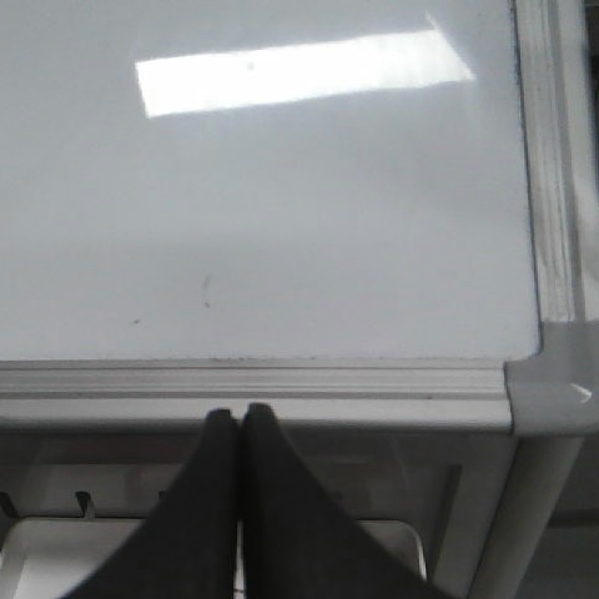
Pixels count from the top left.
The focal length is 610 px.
Horizontal and vertical move so the jaws point at the white tray at (x=38, y=549)?
[1] 9.8 cm to the left and 15.5 cm down
[2] 9.8 cm to the right and 15.5 cm down
[3] 9.8 cm to the left and 15.5 cm up
[4] 9.8 cm to the right and 15.5 cm up

[1]

Along the gripper's pointing direction, how far is the fingertip plane from the white tray at (x=38, y=549)?
[1] 23.8 cm
[2] 13.9 cm

[2]

